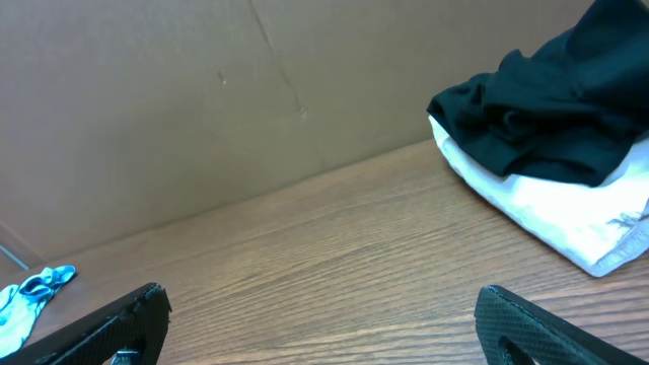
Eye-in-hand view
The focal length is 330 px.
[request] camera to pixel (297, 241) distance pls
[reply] roughly 47.9 centimetres
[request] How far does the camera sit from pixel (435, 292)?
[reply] roughly 30.9 centimetres
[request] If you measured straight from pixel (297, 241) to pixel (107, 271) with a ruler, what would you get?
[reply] roughly 44.1 centimetres
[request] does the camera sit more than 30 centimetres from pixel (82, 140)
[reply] yes
